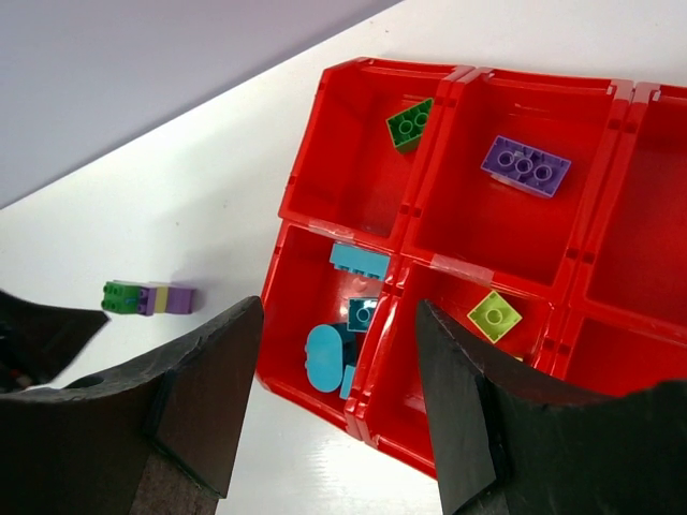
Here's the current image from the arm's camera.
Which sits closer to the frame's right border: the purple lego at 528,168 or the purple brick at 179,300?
the purple lego
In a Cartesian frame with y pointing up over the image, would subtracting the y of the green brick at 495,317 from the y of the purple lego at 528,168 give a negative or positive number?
positive
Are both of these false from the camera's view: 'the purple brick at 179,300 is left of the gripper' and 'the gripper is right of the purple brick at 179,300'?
no
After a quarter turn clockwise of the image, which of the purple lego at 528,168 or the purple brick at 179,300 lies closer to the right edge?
the purple lego
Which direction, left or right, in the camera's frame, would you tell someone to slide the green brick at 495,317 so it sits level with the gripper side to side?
left
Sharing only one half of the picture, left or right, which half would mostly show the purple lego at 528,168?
right
